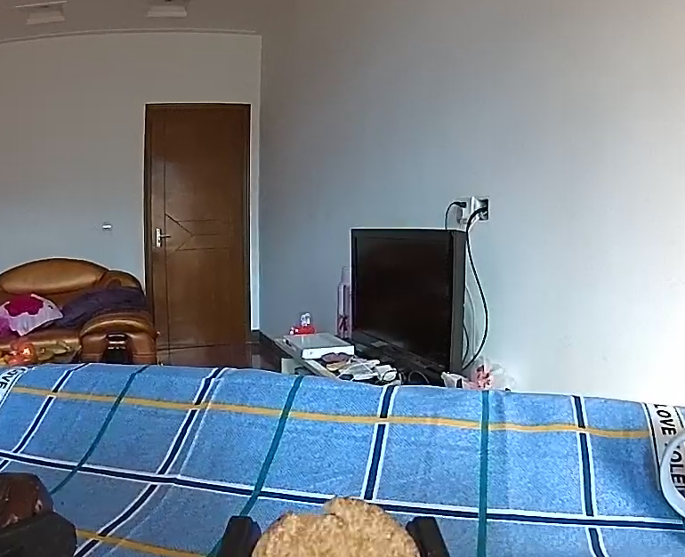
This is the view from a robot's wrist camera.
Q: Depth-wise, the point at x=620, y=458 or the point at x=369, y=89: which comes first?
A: Of the point at x=620, y=458 and the point at x=369, y=89, the lower depth value goes to the point at x=620, y=458.
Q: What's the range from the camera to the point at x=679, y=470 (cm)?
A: The z-distance from the camera to the point at x=679, y=470 is 32 centimeters.
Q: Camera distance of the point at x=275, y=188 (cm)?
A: The picture puts the point at x=275, y=188 at a depth of 416 centimeters.
